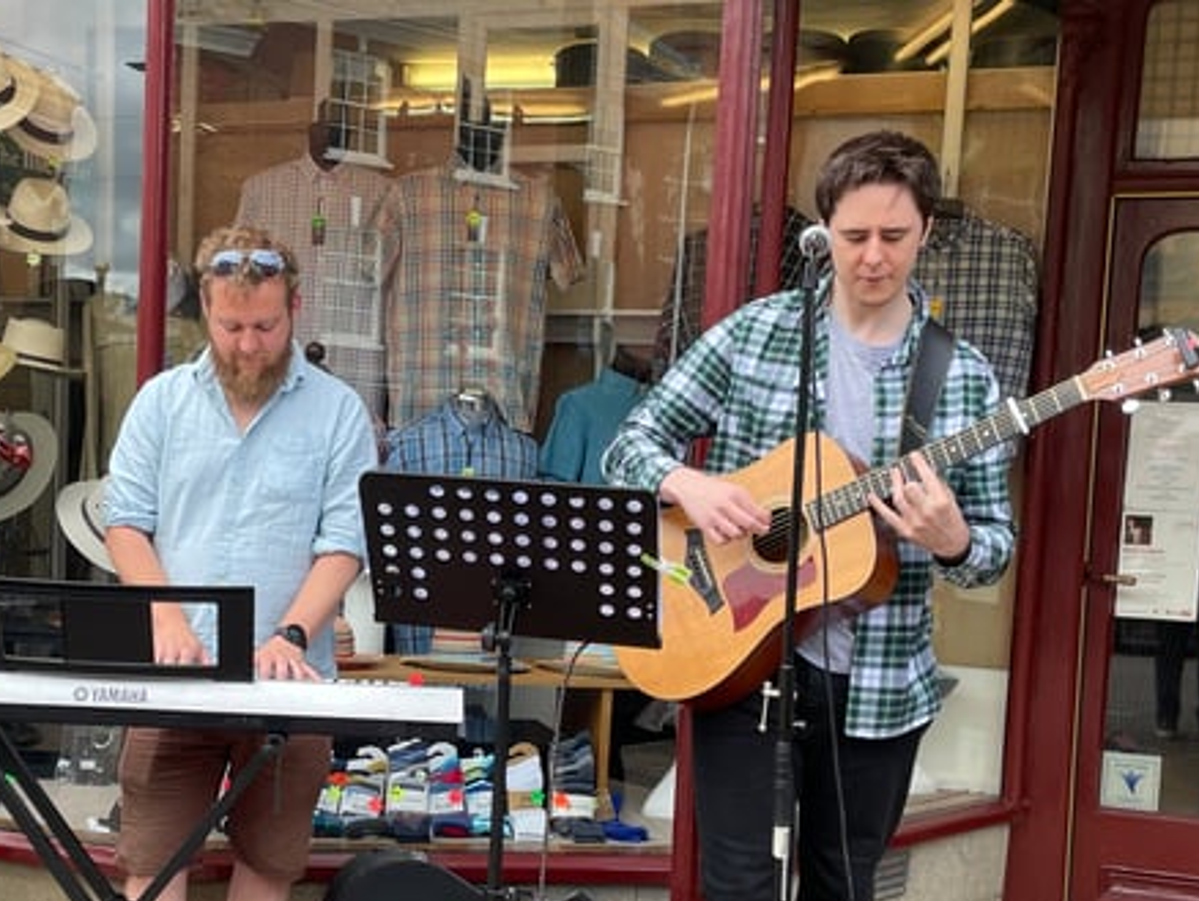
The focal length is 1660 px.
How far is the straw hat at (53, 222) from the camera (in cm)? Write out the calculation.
Opposite edges: (3, 230), (91, 230)
Physical size ~ 25.8 cm
Size in pixels = 91 - 3 = 88 px
Depth = focal length * physical size / size in pixels = 1660 * 25.8 / 88 = 486.7 cm
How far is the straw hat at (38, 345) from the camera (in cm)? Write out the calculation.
Opposite edges: (1, 341), (65, 341)
Physical size ~ 18.7 cm
Size in pixels = 65 - 1 = 64 px
Depth = focal length * physical size / size in pixels = 1660 * 18.7 / 64 = 485.0 cm
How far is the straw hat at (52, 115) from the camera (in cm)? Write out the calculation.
Opposite edges: (26, 115), (97, 150)
Physical size ~ 22.8 cm
Size in pixels = sqrt((97 - 26)**2 + (150 - 115)**2) = 79 px
Depth = focal length * physical size / size in pixels = 1660 * 22.8 / 79 = 479.1 cm
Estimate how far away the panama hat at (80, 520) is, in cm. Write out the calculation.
Opposite edges: (94, 477), (104, 572)
Physical size ~ 26.9 cm
Size in pixels = sqrt((104 - 94)**2 + (572 - 477)**2) = 96 px
Depth = focal length * physical size / size in pixels = 1660 * 26.9 / 96 = 465.1 cm
